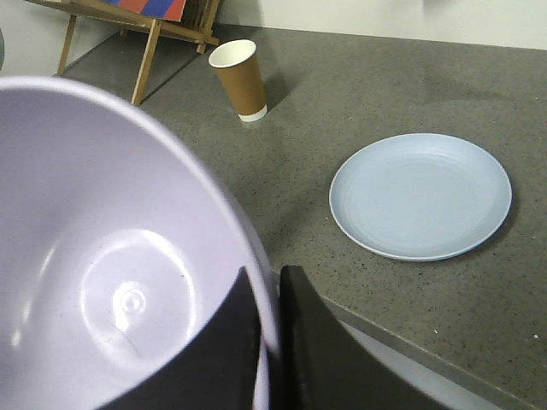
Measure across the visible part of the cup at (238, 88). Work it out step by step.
True size ≈ 14.6 cm
Edges: (230, 42), (245, 121)
Size in pixels = sqrt((245 - 230)^2 + (121 - 42)^2) = 80 px
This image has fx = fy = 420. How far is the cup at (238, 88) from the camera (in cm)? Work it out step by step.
Depth = focal length * true size / size in pixels = 420 * 14.6 / 80 = 76.7 cm
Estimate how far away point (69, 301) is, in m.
0.162
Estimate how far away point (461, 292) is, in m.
0.470
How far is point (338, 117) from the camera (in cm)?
75.4
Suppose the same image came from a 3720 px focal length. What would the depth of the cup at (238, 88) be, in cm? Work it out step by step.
Depth = focal length * true size / size in pixels = 3720 * 14.6 / 80 = 678.9 cm
